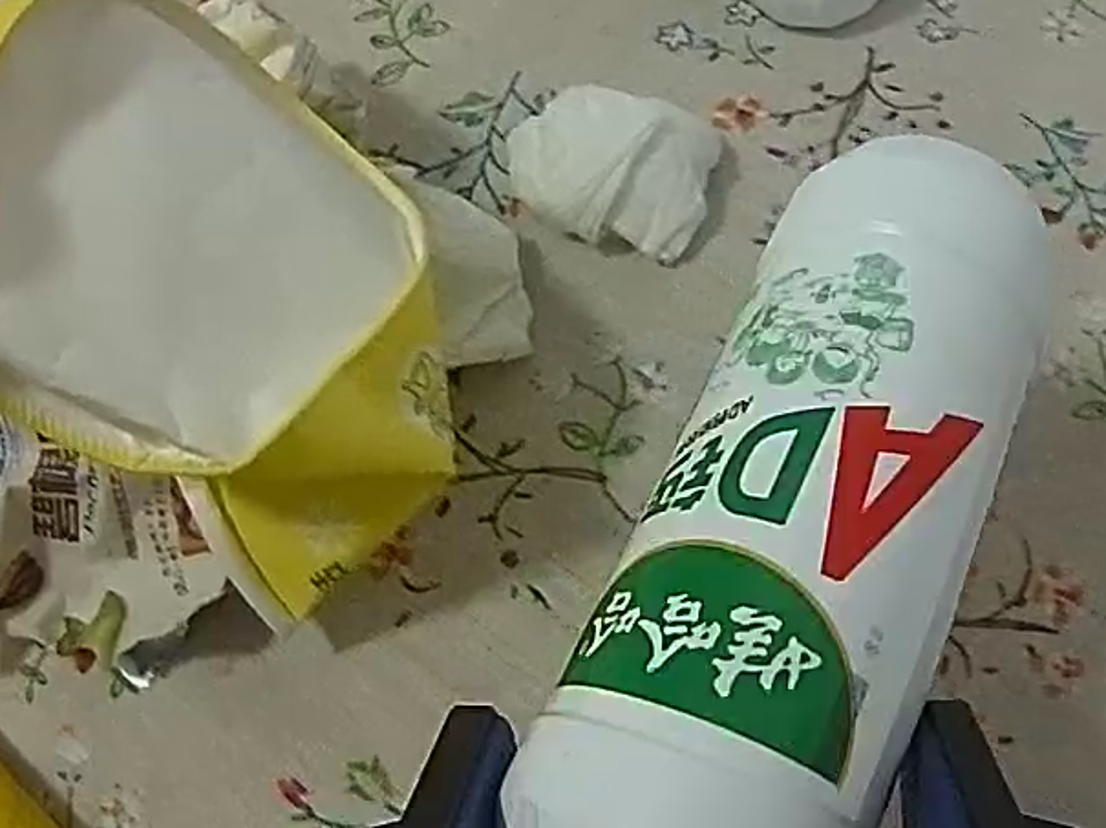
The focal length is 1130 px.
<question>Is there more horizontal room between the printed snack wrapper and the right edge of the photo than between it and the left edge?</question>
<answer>yes</answer>
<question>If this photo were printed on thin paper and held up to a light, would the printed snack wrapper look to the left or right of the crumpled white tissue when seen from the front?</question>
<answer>left</answer>
